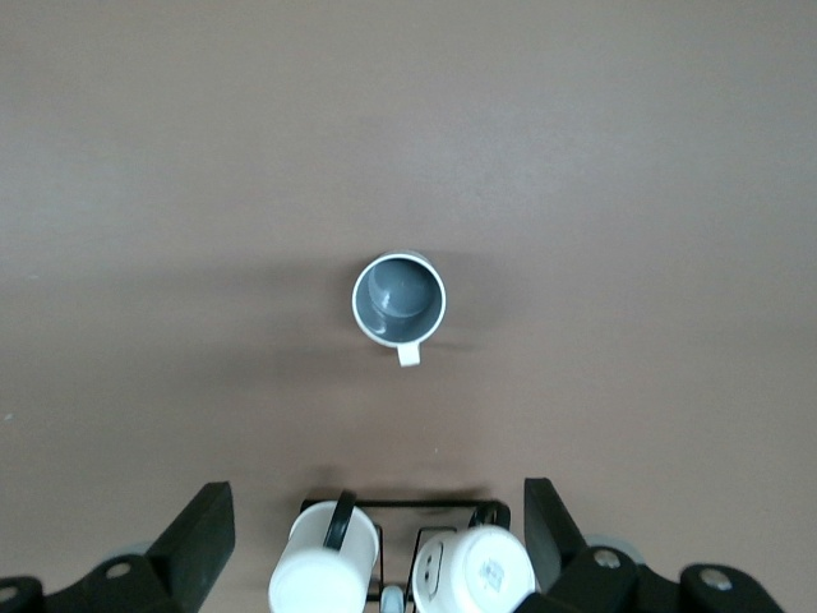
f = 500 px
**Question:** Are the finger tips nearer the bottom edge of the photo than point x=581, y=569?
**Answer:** no

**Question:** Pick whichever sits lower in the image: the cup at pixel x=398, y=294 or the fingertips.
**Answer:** the fingertips

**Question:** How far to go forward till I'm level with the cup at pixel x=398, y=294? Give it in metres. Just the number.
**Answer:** 0.370

